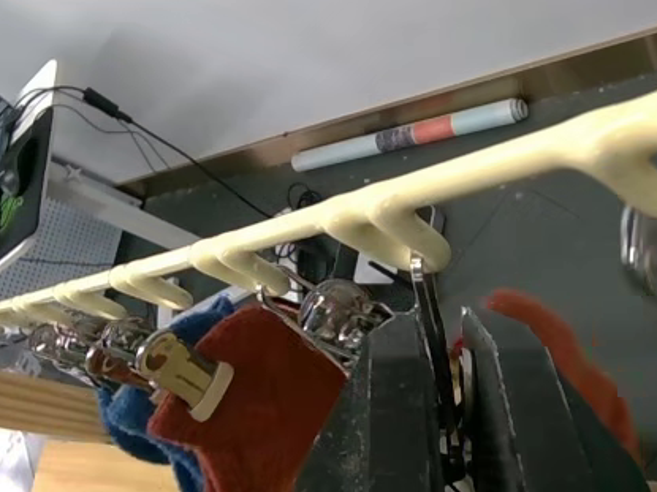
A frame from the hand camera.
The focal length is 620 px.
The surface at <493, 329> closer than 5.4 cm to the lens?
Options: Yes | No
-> No
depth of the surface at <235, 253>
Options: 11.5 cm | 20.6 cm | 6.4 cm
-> 11.5 cm
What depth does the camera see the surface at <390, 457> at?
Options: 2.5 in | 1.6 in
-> 2.5 in
